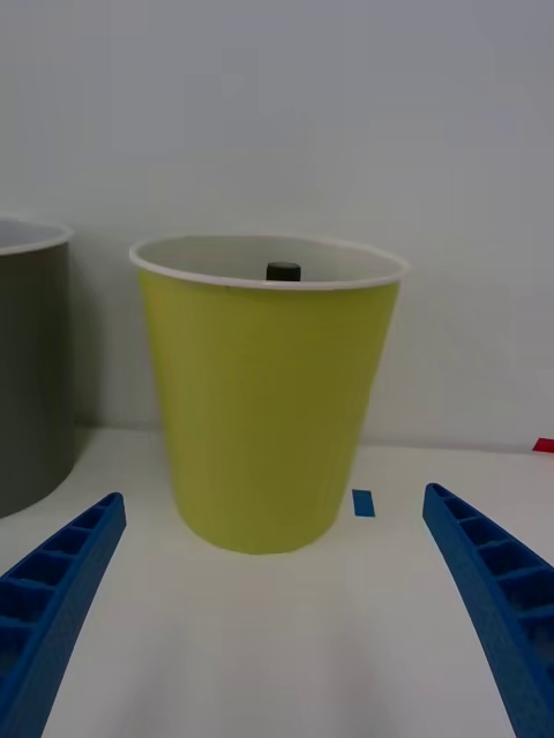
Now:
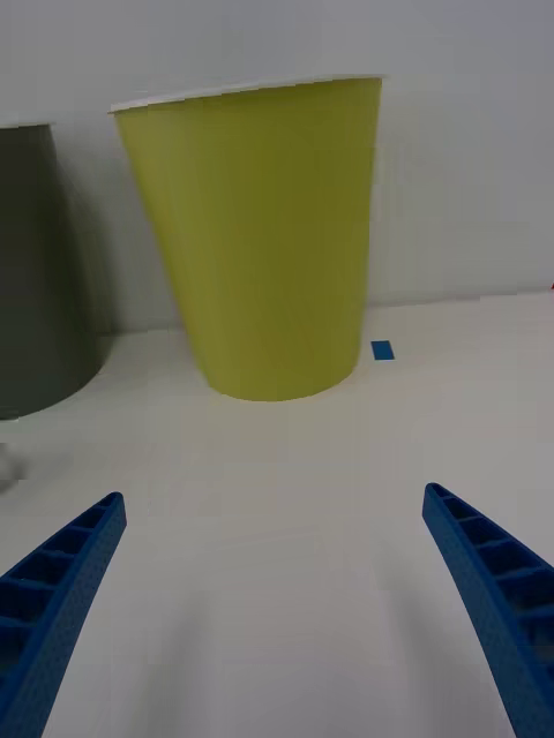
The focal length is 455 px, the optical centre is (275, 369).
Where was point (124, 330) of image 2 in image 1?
[103, 423]
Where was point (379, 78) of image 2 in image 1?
[399, 281]
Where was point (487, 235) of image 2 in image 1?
[478, 392]
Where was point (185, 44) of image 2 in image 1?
[216, 181]
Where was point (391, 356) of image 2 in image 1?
[372, 513]
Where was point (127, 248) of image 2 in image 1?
[122, 349]
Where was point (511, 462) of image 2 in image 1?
[484, 685]
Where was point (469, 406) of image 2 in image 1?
[444, 595]
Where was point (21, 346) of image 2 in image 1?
out of view
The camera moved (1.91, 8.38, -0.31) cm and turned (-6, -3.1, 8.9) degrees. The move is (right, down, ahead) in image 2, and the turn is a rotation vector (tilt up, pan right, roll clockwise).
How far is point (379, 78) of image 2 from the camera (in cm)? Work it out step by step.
Match in image 1: (399, 281)
Lens distortion: small
Without the rotation = (399, 281) rotated by (6, 3.1, -8.9) degrees = (410, 208)
Shift in y = 208 - 78 = 130 px
Pixels from centre = 208 - 369 = -161 px
Depth = (focal length * move down - pixels from centre * move ahead) / shift = (455 * 8.38 - (-161) * (-0.31)) / 130 = (3812.9 - 49.91) / 130 = 3762.99 / 130 = 28.9 cm
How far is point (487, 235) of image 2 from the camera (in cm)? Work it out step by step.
Match in image 1: (478, 392)
Lens distortion: small
Without the rotation = (478, 392) rotated by (6, 3.1, -8.9) degrees = (506, 310)
Shift in y = 310 - 235 = 75 px
Pixels from centre = 310 - 369 = -59 px
Depth = (focal length * move down - pixels from centre * move ahead) / shift = (455 * 8.38 - (-59) * (-0.31)) / 75 = (3812.9 - 18.29) / 75 = 3794.61 / 75 = 50.6 cm
